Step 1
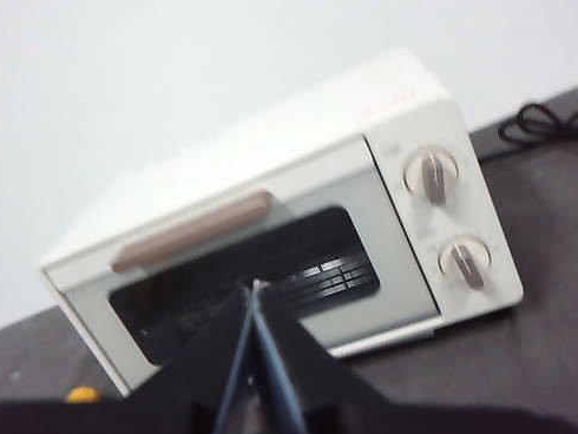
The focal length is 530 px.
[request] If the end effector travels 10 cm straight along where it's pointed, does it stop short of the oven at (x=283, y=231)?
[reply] yes
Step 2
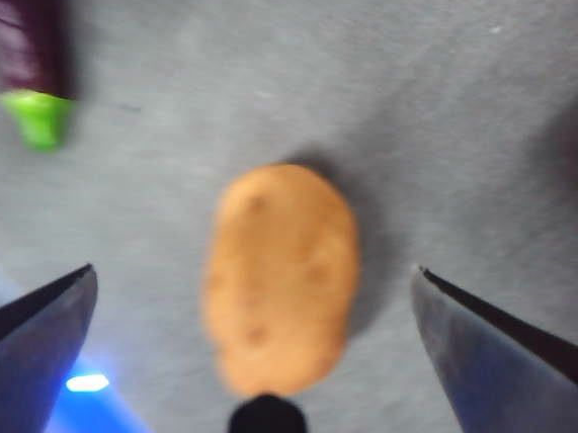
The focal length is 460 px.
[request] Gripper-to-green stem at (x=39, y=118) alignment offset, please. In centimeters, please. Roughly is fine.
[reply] left: 11 cm and up: 2 cm
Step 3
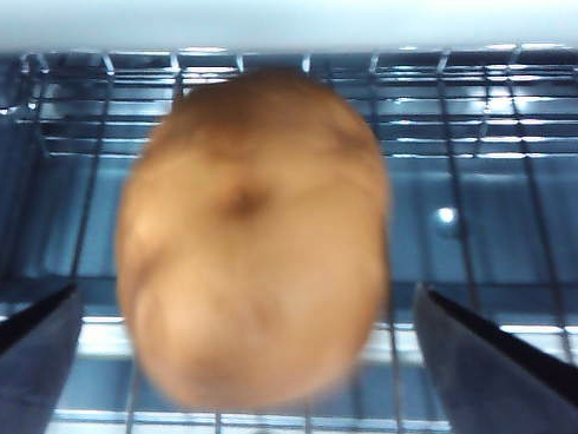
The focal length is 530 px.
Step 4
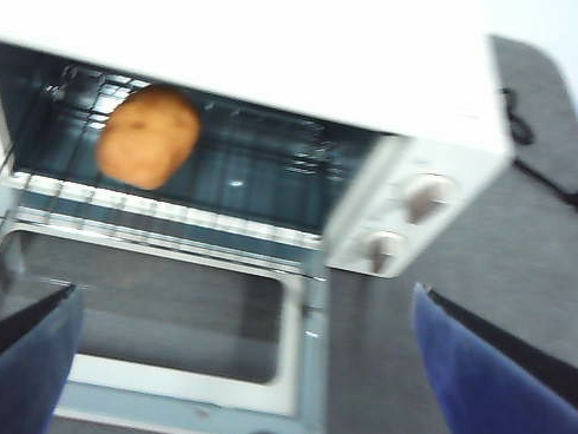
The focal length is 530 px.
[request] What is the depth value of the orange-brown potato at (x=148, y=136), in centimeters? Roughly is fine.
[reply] 36 cm
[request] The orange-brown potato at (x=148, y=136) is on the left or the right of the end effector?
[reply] left
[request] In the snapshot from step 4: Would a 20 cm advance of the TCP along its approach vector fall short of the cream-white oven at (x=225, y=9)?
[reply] yes
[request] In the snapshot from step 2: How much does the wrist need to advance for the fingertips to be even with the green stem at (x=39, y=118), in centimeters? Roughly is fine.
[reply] 13 cm
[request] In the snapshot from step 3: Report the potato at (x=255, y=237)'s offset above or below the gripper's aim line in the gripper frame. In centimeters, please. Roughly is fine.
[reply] up: 3 cm
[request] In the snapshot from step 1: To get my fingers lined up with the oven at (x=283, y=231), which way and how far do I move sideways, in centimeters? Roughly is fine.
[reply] right: 2 cm
